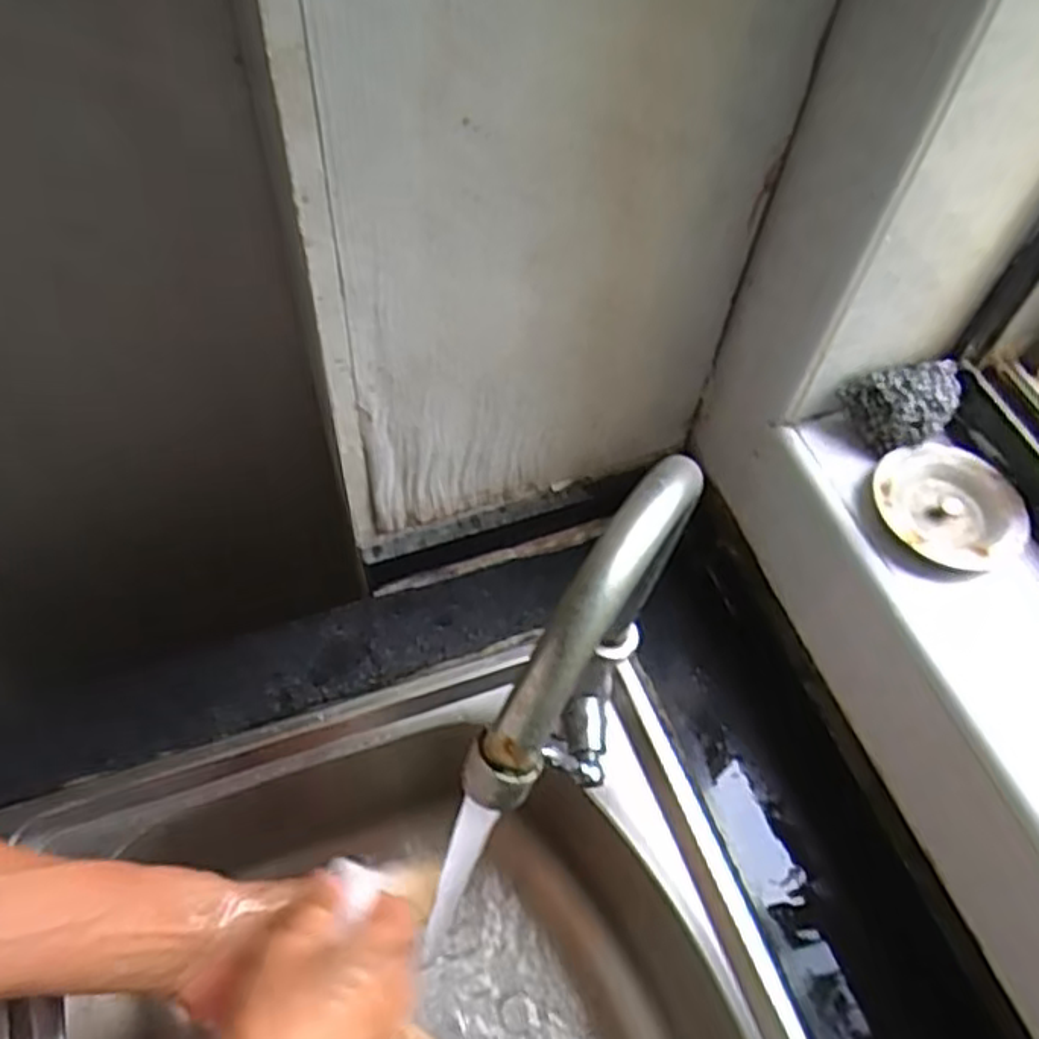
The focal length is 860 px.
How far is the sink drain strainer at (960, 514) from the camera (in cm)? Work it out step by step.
Endpoints: (874, 506), (1025, 506)
Physical size ≈ 8.6 cm
Apparent size = 1025 − 874 = 151 px
Depth = focal length × physical size / apparent size = 860 × 8.6 / 151 = 49.0 cm
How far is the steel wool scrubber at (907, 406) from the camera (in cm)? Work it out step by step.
Endpoints: (846, 421), (961, 386)
Physical size ≈ 7.0 cm
Apparent size = √((961 − 846)² + (421 − 386)²) = 120 px
Depth = focal length × physical size / apparent size = 860 × 7.0 / 120 = 50.2 cm
